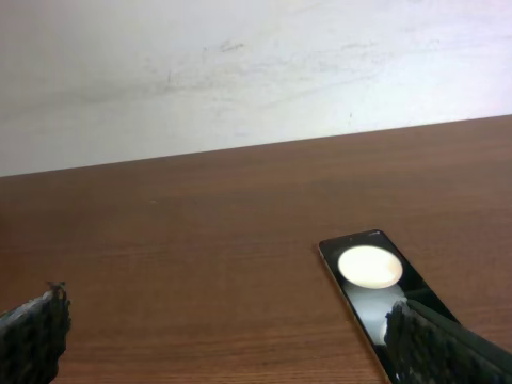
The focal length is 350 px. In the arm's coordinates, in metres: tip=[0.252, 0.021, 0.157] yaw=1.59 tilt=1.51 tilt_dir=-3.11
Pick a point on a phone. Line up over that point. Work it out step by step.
Phone: at (376, 276)
Going straight down, the gripper lands: below the picture
Gap right in the picture ≈ 0.103 m
Gap up in the picture ≈ 0.172 m
Picture right, in the arm's axes = (cos(yaw), sin(yaw)) = (cos(1.59), sin(1.59)) = (-0.019, 1.000)
Picture up, in the arm's axes = (-sin(yaw), cos(yaw)) = (-1.000, -0.019)
Move = gap right × picture right + gap up × picture up = 0.103 × (-0.019, 1.000) + 0.172 × (-1.000, -0.019) = (-0.174, 0.100) m
Goal = tip + move = (0.252, 0.021) + (-0.174, 0.100) = (0.078, 0.121) m
Length of the move = √((-0.174)² + 0.100²) = 0.201 m
Already lined up (within 0.02 m)? 0.201 ≥ 0.02, so no
